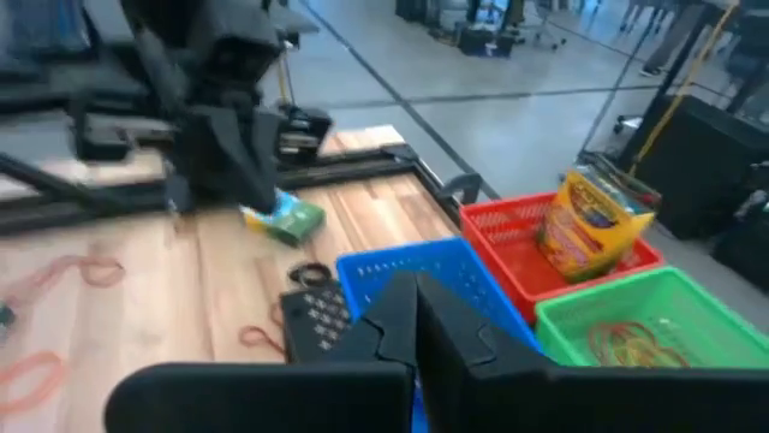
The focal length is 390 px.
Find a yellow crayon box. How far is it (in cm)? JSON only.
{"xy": [598, 217], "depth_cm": 33.6}
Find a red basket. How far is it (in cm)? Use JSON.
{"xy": [500, 223], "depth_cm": 38.9}
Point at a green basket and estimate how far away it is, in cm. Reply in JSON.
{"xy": [655, 298], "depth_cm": 33.9}
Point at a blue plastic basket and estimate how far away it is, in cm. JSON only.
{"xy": [445, 257], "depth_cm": 33.0}
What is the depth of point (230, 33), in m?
0.25
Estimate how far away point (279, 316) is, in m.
0.48
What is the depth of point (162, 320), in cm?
45.4
